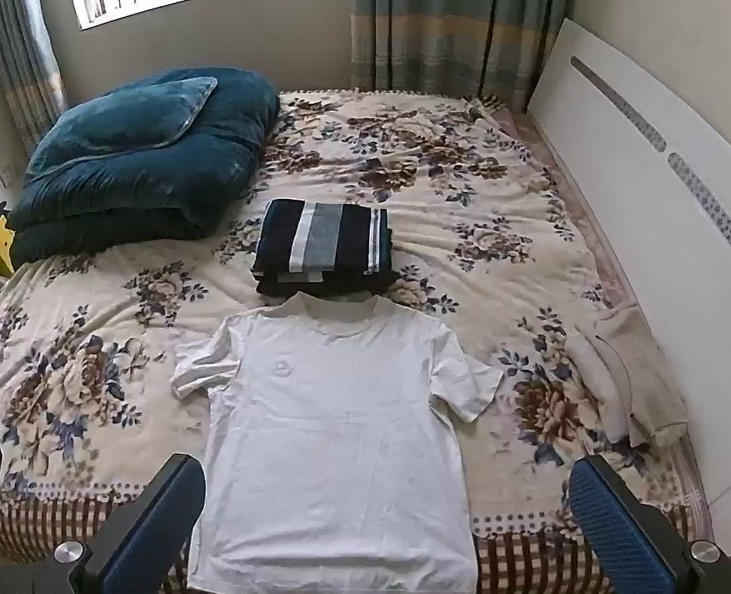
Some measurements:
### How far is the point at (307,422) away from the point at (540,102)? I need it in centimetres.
188.9 cm

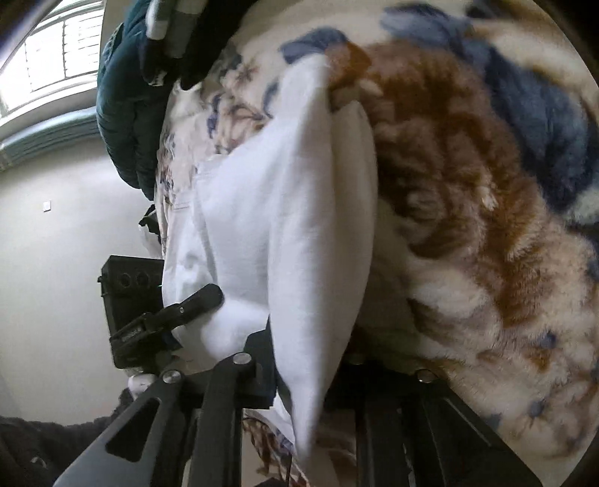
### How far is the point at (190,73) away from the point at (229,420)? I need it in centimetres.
35.2 cm

